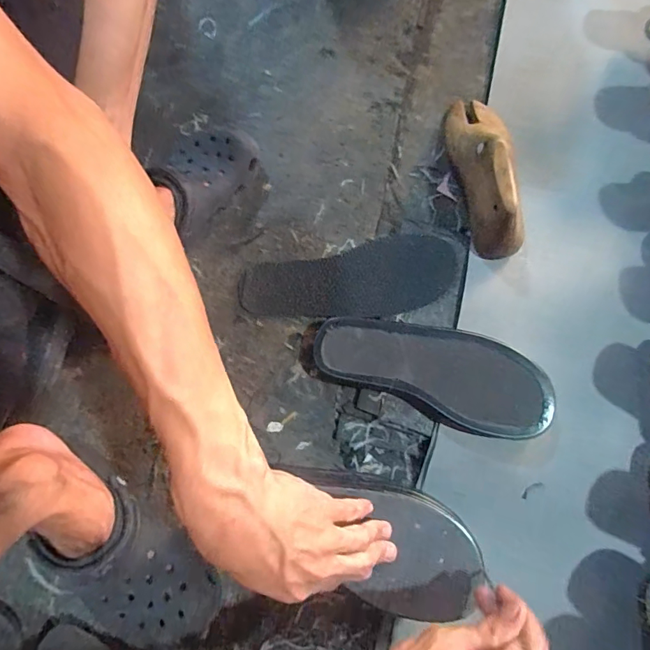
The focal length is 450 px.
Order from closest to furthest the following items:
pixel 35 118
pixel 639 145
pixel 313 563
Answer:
pixel 35 118 < pixel 313 563 < pixel 639 145

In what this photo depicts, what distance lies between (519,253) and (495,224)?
62mm

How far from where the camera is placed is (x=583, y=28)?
0.595 meters

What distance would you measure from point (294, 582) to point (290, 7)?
715 millimetres

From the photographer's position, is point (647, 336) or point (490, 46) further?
point (490, 46)

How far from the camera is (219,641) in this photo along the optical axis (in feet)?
1.563

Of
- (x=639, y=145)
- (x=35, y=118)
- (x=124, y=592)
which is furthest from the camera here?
(x=639, y=145)

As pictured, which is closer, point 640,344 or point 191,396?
point 191,396

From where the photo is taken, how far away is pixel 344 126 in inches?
23.24

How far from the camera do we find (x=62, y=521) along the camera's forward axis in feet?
1.351

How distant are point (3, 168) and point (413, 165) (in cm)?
46.1

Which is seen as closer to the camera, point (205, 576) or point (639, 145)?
point (205, 576)

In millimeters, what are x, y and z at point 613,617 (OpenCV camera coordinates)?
(287, 290, 453)

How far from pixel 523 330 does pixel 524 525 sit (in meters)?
0.204

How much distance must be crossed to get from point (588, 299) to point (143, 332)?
474 mm

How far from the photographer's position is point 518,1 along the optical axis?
606 mm

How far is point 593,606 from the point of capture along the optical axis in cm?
46.1

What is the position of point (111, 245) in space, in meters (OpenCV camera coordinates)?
(-0.121, -0.046, 0.257)

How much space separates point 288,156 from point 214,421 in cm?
40.7

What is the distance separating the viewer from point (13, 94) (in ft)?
0.751

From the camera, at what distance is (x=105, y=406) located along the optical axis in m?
0.539

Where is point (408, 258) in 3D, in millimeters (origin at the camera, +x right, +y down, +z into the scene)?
(100, -80, 533)

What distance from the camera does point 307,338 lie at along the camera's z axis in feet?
1.728
